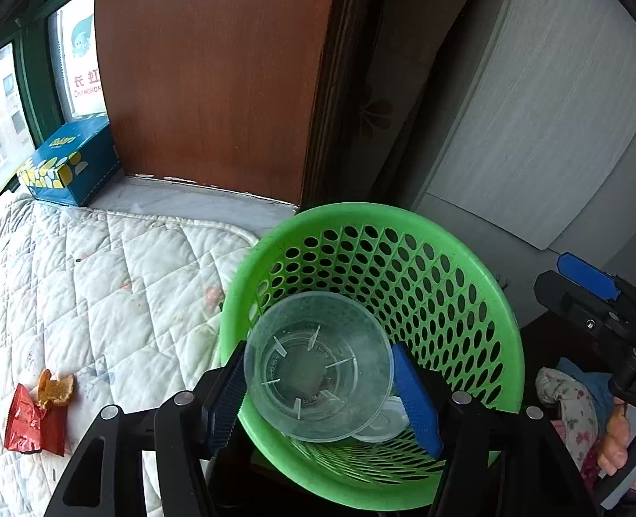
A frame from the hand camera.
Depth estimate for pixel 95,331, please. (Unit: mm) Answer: approx. 197mm
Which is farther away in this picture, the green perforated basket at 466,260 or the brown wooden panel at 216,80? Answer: the green perforated basket
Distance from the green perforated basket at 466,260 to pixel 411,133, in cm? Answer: approx. 45.5cm
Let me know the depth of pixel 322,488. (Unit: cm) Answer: approx. 11.5cm
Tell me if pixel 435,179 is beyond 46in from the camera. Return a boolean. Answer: false
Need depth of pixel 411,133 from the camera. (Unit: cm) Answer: approx. 58.6cm
